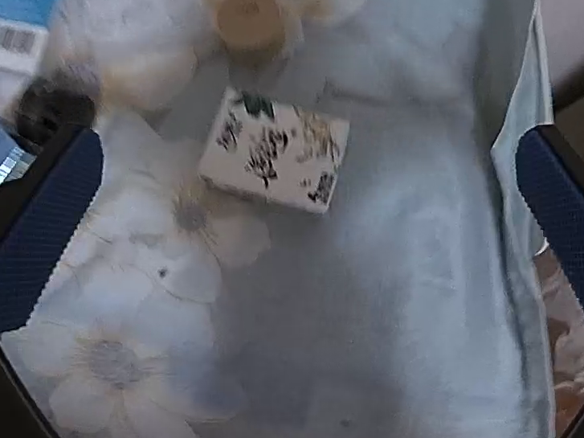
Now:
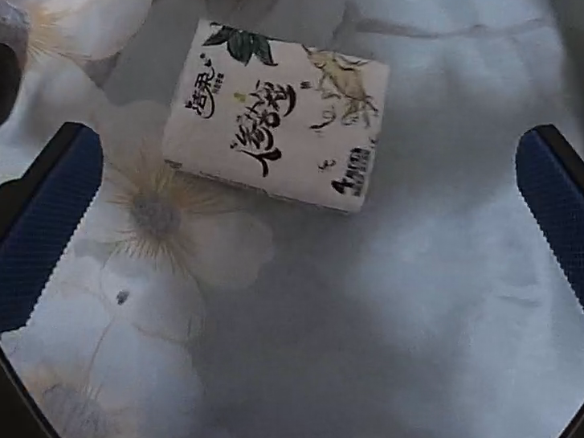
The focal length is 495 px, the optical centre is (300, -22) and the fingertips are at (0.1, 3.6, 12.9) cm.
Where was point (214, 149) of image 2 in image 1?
[234, 171]
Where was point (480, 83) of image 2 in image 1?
[414, 137]
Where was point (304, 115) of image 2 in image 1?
[292, 151]
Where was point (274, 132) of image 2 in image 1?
[273, 161]
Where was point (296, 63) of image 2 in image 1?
[288, 118]
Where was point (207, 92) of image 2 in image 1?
[231, 135]
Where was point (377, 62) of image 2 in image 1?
[342, 119]
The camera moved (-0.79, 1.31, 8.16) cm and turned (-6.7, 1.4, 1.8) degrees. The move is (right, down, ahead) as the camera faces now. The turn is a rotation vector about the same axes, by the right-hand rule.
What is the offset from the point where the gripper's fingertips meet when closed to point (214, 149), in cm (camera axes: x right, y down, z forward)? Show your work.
Match in image 1: (234, 171)
Lens distortion: too large to triangulate
Depth by eye ≈ 13.6 cm
Right of the camera ≈ -2.5 cm
Down from the camera ≈ 5.0 cm
Offset = (right, down, depth) − fingertips = (-2.5, 5.0, 13.6) − (0.1, 3.6, 12.9) = (-2.6, 1.4, 0.7) cm
Would closing now pinch that exact spot? maybe
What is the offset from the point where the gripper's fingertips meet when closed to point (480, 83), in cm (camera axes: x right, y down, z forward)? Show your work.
Match in image 1: (414, 137)
Lens distortion: large, but it has little effect on this depth
With the camera's turn undone = (414, 137) rotated by (6.7, -1.4, -1.8) degrees = (402, 71)
Disparity in x = 402 − 480 = -78 px
Pixels from centre = 402 − 300 = 102 px
Depth = (focal length × move right − pixels from centre × move ahead) / disparity = (495 × (-0.79) − 102 × 8.16) / (-78) = (-391.05 − 832.32) / (-78) = -1223.37 / (-78) = 15.7 cm
Right of the camera ≈ 6.0 cm
Down from the camera ≈ 3.5 cm
Offset = (right, down, depth) − fingertips = (6.0, 3.5, 15.7) − (0.1, 3.6, 12.9) = (5.9, -0.1, 2.8) cm
Would closing now pinch that exact spot? no
